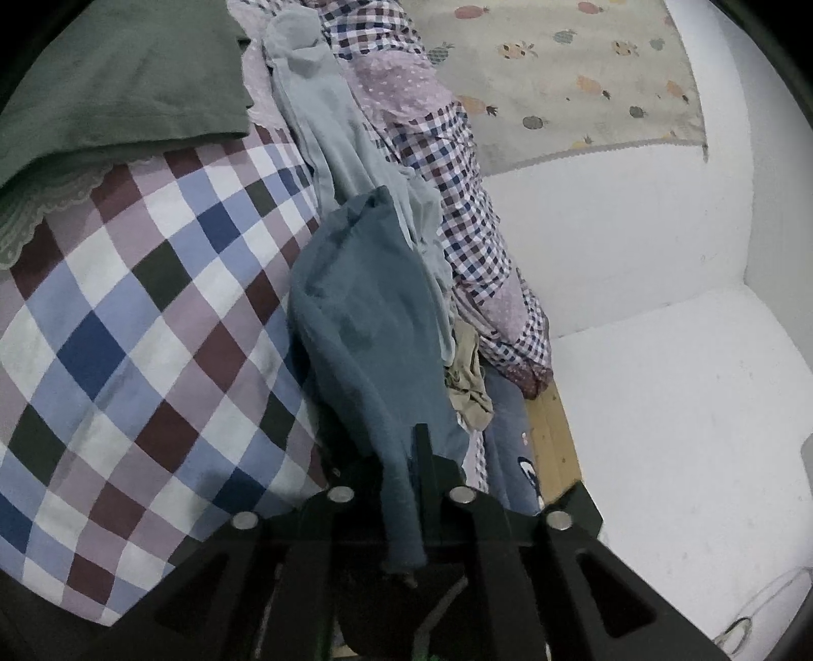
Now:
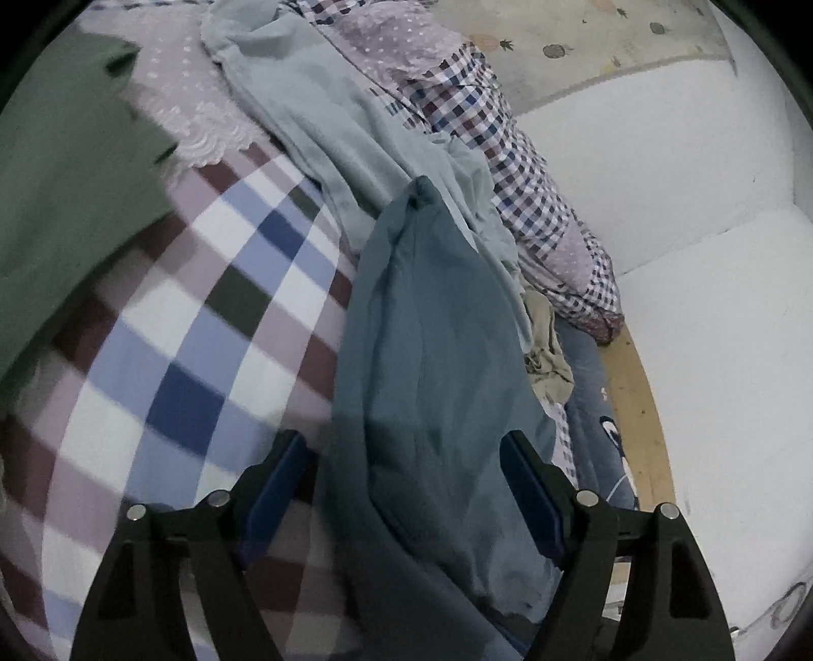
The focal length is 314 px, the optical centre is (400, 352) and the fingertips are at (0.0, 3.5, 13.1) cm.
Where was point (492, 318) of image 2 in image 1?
[415, 304]
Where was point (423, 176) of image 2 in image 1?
[383, 186]
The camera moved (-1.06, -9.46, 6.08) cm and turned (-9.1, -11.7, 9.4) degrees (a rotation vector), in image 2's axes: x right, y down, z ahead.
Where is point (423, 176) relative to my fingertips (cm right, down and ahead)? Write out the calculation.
Match in image 1: (383, 186)
Lens distortion: too large to triangulate
Depth by eye ≈ 22.9 cm
Right of the camera ≈ 1.9 cm
Down from the camera ≈ -14.5 cm
Offset = (right, down, depth) - fingertips = (1.9, -14.5, 22.9) - (0.0, 3.5, 13.1) = (1.9, -18.0, 9.8) cm
Between the fingers? no
